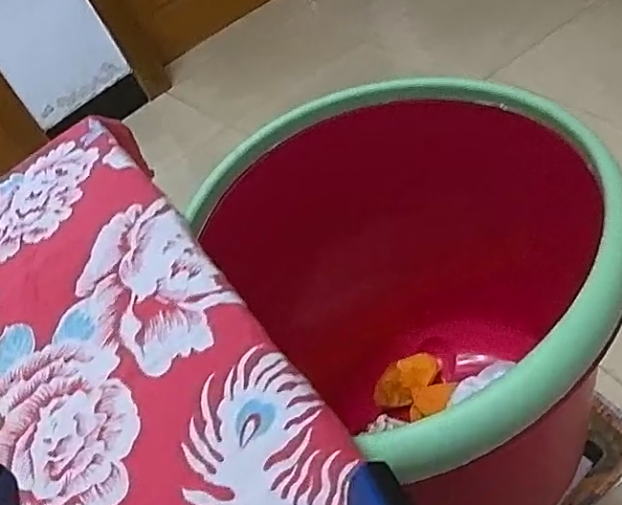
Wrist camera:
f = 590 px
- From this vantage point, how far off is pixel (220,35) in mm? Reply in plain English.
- Pixel (220,35) has a depth from the camera of 2137 mm.
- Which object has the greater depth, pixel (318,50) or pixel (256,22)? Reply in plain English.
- Ranking pixel (318,50) and pixel (256,22) by depth, the farther comes out as pixel (256,22).
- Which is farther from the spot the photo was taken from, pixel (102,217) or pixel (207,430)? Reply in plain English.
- Of pixel (102,217) and pixel (207,430), the one farther from the camera is pixel (102,217).
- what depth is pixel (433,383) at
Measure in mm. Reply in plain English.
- From the viewpoint of this photo, pixel (433,383) is 480 mm away.
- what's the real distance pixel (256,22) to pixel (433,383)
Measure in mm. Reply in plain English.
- A straight line from pixel (256,22) to pixel (433,383) would be 1920 mm long.
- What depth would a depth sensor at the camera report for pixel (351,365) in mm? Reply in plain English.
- The depth at pixel (351,365) is 469 mm.
